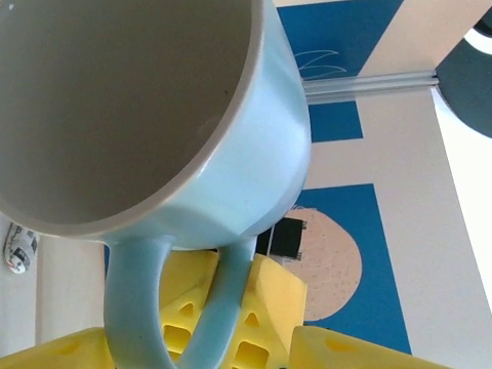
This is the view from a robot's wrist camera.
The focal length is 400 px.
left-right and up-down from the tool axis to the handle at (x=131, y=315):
left by 15 millimetres, up by 14 millimetres
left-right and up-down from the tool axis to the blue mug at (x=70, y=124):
left by 40 millimetres, up by 38 millimetres
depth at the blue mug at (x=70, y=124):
123 millimetres
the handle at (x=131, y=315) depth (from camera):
82 millimetres
